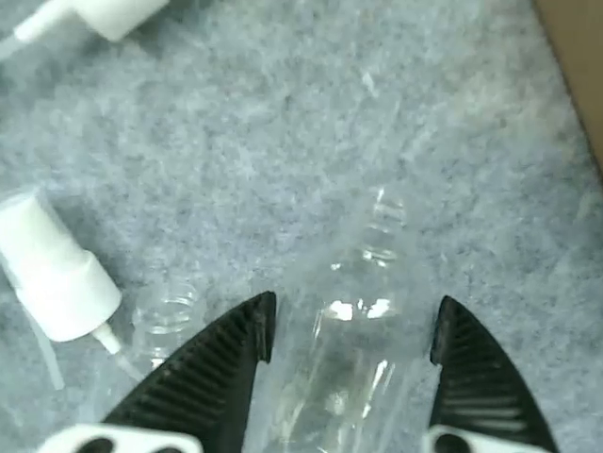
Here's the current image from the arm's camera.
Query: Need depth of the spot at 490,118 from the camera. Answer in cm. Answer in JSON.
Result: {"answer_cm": 11.4}
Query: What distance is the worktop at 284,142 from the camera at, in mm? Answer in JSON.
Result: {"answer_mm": 118}
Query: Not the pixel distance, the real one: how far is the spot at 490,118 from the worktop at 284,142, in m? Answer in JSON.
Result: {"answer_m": 0.056}
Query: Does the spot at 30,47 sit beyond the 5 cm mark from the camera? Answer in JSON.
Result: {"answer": true}
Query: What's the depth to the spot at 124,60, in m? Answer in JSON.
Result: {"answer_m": 0.112}
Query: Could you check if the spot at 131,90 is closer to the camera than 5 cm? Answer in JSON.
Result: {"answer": false}
